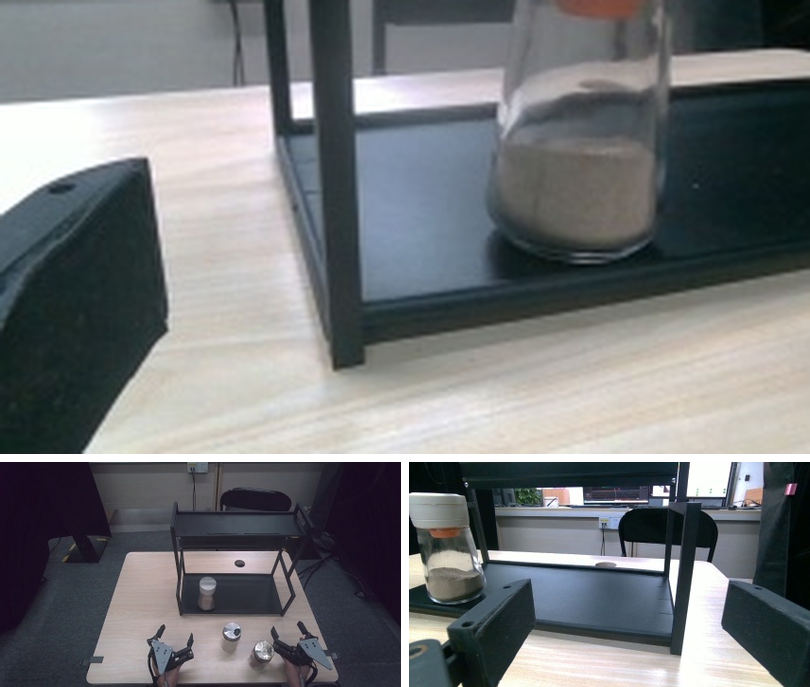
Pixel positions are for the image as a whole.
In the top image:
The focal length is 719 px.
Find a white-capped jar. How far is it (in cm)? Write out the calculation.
Position in the image: (587, 50)
Endpoints: (508, 49), (671, 67)
Size in the image = sqrt((671 - 508)**2 + (67 - 49)**2) = 164 px
Actual size ~ 7.3 cm
Distance = focal length * actual size / size in the image = 719 * 7.3 / 164 = 32.0 cm
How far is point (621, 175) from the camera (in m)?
0.313
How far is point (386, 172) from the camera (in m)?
0.429
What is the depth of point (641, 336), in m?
0.289
